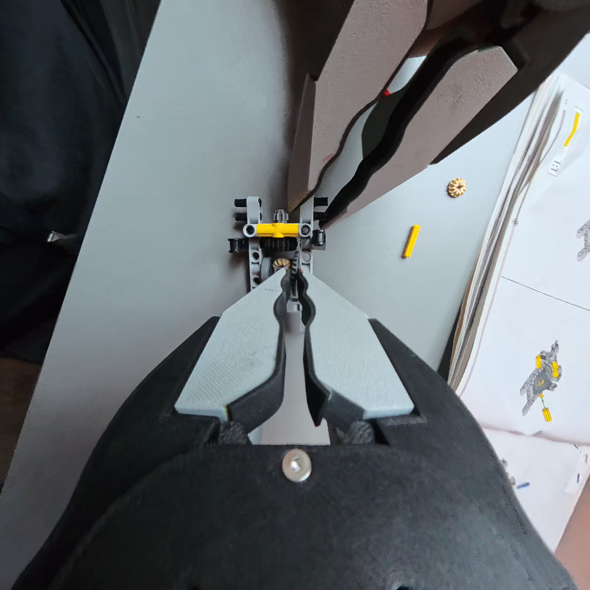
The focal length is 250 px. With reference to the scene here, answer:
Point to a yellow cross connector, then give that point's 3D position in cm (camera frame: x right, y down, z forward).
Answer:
(277, 230), at (-1.0, -3.7, 14.1)

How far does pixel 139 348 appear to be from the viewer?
0.168 meters

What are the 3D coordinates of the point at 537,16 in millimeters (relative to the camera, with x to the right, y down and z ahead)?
(82, -94, 83)

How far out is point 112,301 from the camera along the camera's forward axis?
161mm

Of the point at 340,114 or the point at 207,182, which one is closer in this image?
the point at 340,114

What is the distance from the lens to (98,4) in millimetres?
216

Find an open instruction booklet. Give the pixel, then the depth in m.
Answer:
[542,287], 0.197 m

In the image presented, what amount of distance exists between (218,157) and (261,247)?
2.50 inches

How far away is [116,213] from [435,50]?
7.17 inches

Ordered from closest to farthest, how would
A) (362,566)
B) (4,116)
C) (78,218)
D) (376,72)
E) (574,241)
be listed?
(362,566) → (376,72) → (4,116) → (78,218) → (574,241)

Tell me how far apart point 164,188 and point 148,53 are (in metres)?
0.074

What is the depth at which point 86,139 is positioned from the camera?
173mm

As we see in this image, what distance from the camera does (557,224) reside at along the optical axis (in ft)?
0.626

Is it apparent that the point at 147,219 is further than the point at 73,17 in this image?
No

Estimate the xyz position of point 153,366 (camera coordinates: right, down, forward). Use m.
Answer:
(-0.098, 0.049, 0.171)

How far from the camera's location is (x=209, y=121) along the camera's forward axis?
0.501 feet

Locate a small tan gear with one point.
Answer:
(281, 263)

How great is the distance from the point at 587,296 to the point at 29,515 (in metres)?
0.458

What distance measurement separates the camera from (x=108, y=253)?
0.156m

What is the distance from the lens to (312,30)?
0.152 meters
